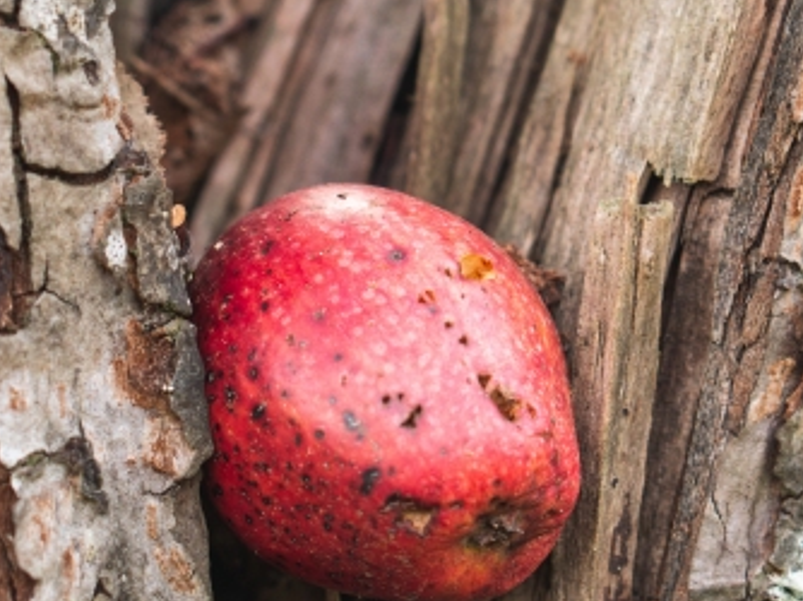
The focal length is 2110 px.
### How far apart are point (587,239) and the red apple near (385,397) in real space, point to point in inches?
2.2 in

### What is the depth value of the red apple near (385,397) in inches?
12.3 in

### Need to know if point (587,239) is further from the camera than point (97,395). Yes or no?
Yes

